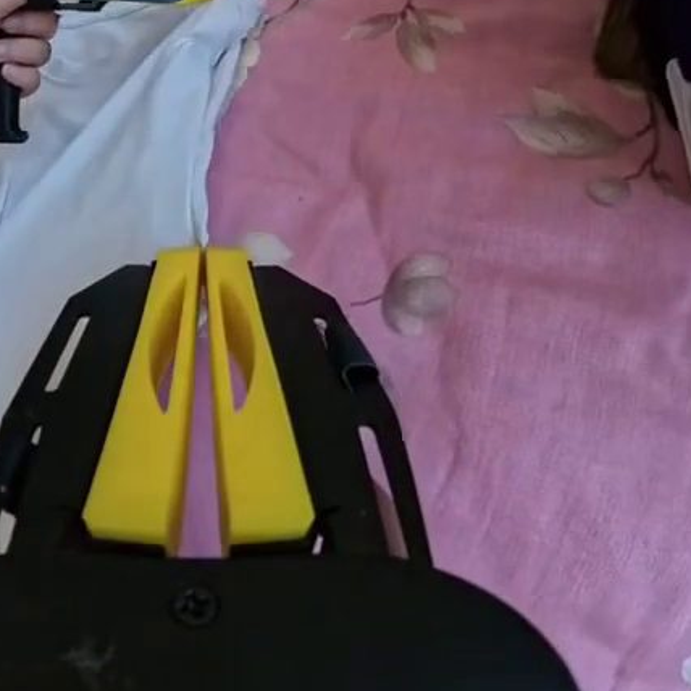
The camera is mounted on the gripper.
Question: what is distance between the surface at (83, 50) and the surface at (394, 338)
Options: 19.0 cm | 40.5 cm
Answer: 40.5 cm

Question: I'd like to know the distance between the surface at (330, 0) and the surface at (355, 183).
Options: 9.2 cm | 5.6 cm | 15.2 cm
Answer: 15.2 cm

Question: Checking: how far is the surface at (546, 531) from my camera right now?
Options: 8.8 cm | 16.9 cm
Answer: 16.9 cm

Question: Checking: how far is the surface at (355, 183) from my camera right now?
Options: 22.3 cm | 41.9 cm
Answer: 22.3 cm

